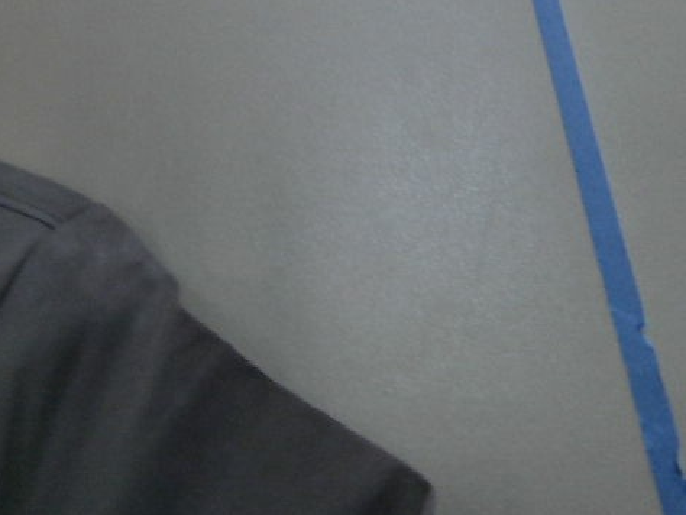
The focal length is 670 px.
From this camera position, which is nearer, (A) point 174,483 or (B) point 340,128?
(A) point 174,483

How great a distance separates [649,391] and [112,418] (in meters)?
0.155

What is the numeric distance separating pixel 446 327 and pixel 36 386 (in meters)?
0.122

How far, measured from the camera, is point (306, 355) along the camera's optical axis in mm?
201

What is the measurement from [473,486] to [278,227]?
99 mm

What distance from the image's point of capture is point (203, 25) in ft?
0.846

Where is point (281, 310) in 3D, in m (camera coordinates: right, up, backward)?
(-0.019, -0.016, -0.207)

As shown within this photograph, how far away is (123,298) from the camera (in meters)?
0.206

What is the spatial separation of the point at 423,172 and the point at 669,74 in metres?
0.101

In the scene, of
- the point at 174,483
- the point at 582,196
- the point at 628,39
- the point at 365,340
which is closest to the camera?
the point at 174,483

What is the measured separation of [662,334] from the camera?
0.202 metres

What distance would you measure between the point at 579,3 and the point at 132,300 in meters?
0.200

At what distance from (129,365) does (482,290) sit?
11.0 cm

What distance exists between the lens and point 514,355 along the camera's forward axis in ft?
0.655

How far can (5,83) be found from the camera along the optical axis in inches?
9.72

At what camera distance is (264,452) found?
184mm

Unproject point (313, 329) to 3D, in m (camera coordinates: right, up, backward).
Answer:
(-0.009, -0.022, -0.204)

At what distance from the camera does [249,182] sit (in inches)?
8.93

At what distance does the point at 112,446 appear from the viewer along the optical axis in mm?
188

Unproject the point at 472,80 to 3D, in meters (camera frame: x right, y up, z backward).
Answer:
(0.047, 0.065, -0.245)

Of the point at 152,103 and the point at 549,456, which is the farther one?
the point at 152,103

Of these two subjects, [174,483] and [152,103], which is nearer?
[174,483]

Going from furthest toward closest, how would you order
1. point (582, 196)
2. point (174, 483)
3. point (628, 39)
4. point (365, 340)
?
point (628, 39) > point (582, 196) > point (365, 340) > point (174, 483)
